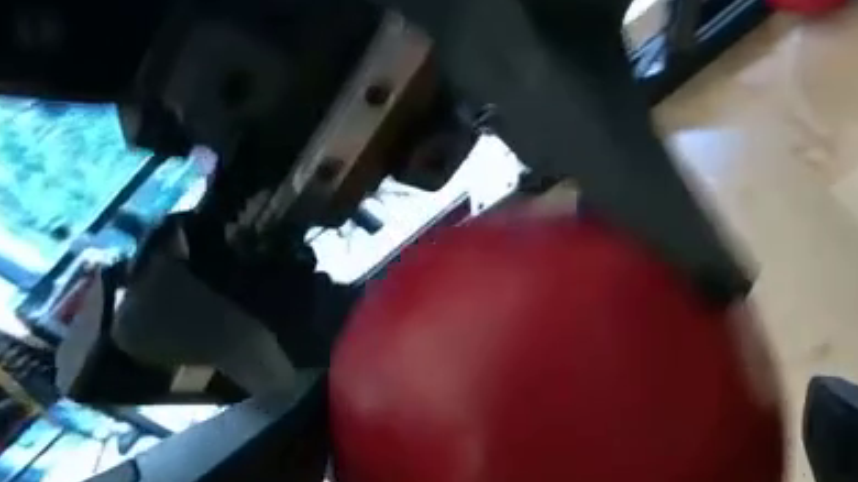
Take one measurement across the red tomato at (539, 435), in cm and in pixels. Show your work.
True span ≈ 5.6 cm
Opposite edges: (333, 435), (782, 435)
Span in the image = 782 - 333 = 449 px
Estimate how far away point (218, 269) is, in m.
0.16
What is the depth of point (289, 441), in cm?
8.5
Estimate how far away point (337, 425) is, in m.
0.09
